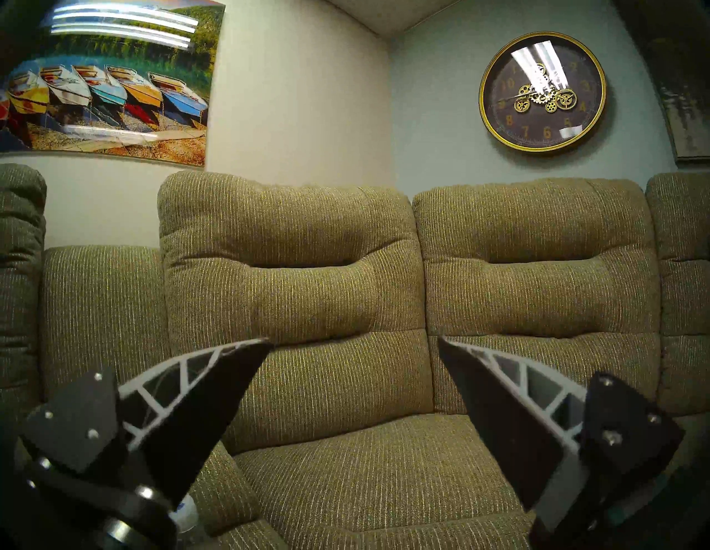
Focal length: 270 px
<question>Tell me the distance between the spot at column 276, row 116 and the wall clock near column 542, row 91. Roughly is fine.</question>
<answer>It's about 1212 millimeters.</answer>
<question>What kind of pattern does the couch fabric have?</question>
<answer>The fabric has thin, light vertical stripes with a woven, ribbed look.</answer>
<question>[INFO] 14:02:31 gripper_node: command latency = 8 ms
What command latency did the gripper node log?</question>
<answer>The logged command latency was 8 ms.</answer>
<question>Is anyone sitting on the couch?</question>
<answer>No, nobody is.</answer>
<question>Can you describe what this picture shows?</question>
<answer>A two-fingered gripper is held open in front of a brownish upholstered couch, with a colorful picture of boats and a round gold-rimmed clock on the walls behind it.</answer>
